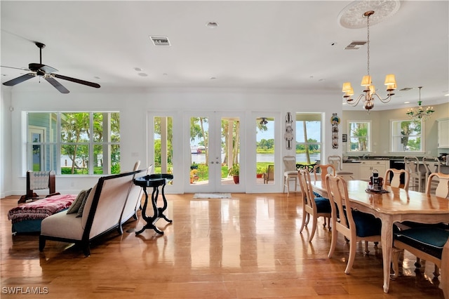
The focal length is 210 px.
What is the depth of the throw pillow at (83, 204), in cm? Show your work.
Opposite edges: (89, 188), (78, 217)
Physical size ≈ 39.2 cm
Apparent size = √((89 − 78)² + (217 − 188)²) = 31 px
Distance = focal length × physical size / apparent size = 210 × 39.2 / 31 = 265.5 cm
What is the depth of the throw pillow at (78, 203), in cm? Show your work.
Opposite edges: (87, 189), (70, 214)
Physical size ≈ 39.1 cm
Apparent size = √((87 − 70)² + (214 − 189)²) = 30 px
Distance = focal length × physical size / apparent size = 210 × 39.1 / 30 = 273.7 cm
